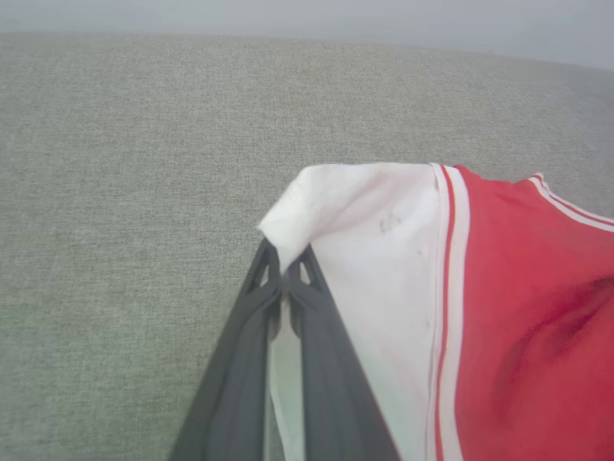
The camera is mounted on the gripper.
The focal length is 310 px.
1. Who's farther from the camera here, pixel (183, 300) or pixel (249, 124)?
pixel (249, 124)
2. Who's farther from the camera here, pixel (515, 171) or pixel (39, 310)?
pixel (515, 171)
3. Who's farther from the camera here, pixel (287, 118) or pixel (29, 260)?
pixel (287, 118)
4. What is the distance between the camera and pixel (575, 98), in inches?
11.4 inches
